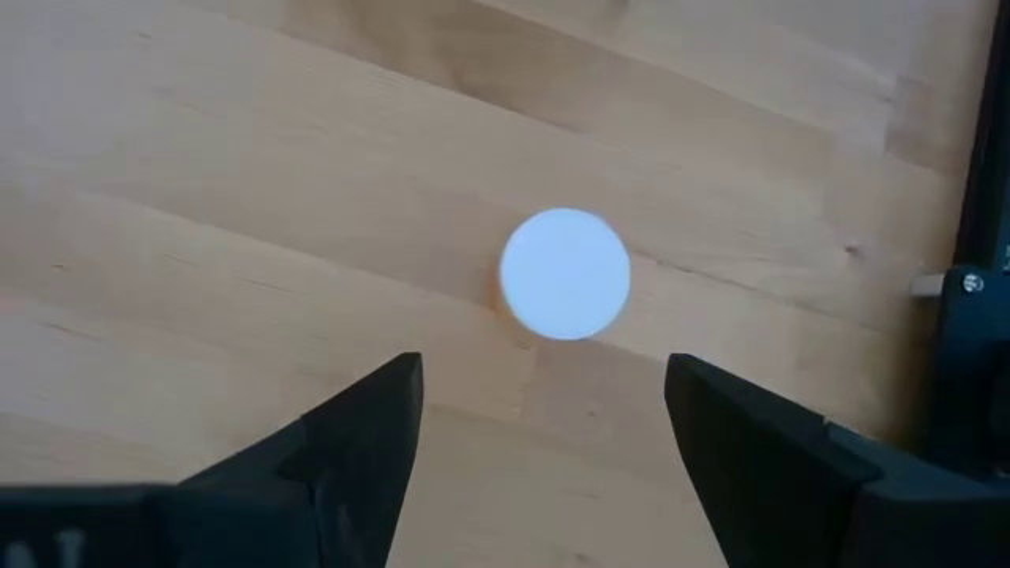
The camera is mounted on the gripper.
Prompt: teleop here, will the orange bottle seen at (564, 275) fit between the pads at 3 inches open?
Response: yes

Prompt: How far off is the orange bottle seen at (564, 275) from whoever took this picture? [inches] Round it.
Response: 7 inches from the camera.

